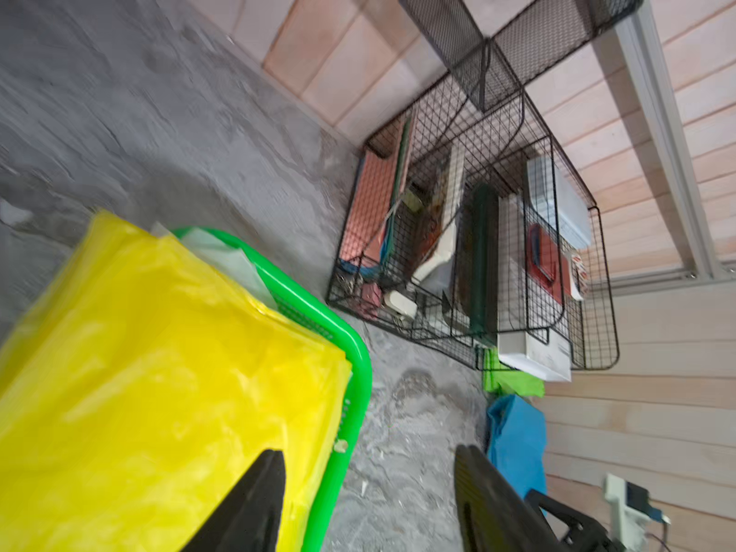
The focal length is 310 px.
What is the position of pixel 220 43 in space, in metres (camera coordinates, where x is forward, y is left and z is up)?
(0.431, 0.203, 0.299)

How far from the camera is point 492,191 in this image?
58.1 cm

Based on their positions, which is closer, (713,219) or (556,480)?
(713,219)

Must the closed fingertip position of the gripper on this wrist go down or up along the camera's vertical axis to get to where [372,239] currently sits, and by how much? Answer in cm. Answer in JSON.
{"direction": "up", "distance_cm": 9.8}

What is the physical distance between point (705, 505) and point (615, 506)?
0.38 m

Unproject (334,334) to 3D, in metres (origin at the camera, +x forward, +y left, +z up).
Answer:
(0.351, 0.038, -0.062)

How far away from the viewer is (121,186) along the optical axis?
32.7cm

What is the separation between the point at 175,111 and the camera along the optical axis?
0.38 meters

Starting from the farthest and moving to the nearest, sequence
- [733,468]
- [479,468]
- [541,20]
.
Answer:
[733,468], [541,20], [479,468]

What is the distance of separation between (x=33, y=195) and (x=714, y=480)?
1079 millimetres

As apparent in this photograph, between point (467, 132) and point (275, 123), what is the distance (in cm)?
29.9

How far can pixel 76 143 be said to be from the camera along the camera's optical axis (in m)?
0.31

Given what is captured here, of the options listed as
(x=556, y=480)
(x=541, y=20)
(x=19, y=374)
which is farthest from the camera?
(x=556, y=480)

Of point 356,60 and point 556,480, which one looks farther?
point 556,480

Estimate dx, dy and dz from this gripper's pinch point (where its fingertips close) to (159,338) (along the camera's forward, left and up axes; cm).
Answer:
(12.1, 14.5, 1.1)

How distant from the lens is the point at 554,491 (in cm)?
74.0

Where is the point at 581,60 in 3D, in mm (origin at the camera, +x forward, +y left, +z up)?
(401, -274, 259)

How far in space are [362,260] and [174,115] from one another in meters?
0.28

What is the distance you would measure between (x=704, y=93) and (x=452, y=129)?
31.6 centimetres

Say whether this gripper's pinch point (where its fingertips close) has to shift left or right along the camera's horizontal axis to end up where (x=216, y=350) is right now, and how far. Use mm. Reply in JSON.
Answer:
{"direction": "left", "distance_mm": 118}

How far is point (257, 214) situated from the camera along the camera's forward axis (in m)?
0.41

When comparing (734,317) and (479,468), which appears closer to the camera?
(479,468)

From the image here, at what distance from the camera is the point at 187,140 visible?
378 mm

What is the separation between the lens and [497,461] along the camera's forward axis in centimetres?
61.5

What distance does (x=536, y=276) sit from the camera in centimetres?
43.7

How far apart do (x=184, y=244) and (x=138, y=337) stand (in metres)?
0.08

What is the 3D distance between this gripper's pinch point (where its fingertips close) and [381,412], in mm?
416
